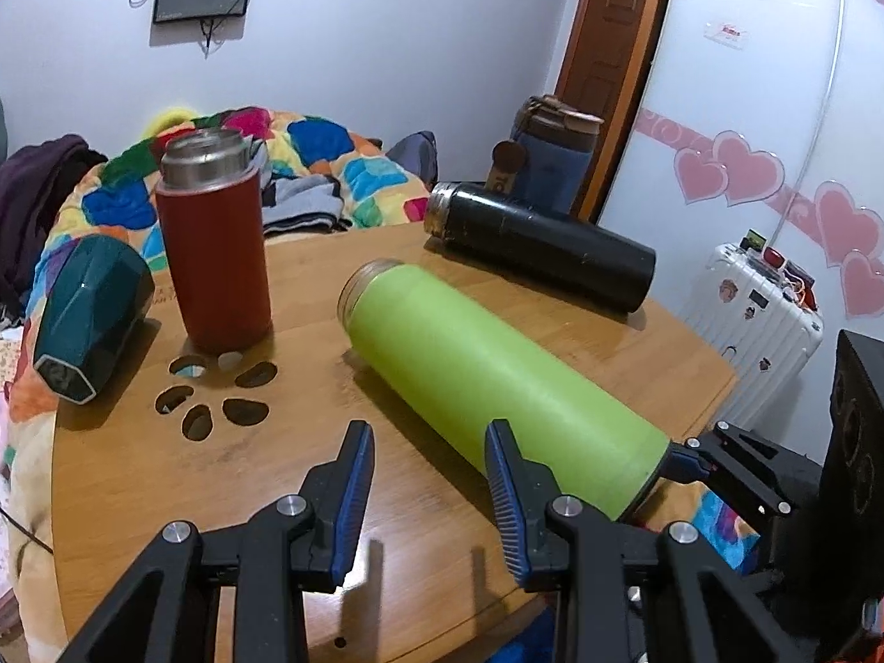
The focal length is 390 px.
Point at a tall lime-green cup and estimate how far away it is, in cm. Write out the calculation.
Pixel: (454, 362)
Endpoints: (455, 448), (530, 340)
Size in the image = √((530 - 455)² + (448 - 340)²) = 131 px
True size ≈ 6.0 cm
Distance = focal length × true size / size in the image = 390 × 6.0 / 131 = 17.9 cm
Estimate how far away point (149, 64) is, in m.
1.025
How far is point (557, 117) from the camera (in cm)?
30.0
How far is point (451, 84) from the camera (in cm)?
188.6
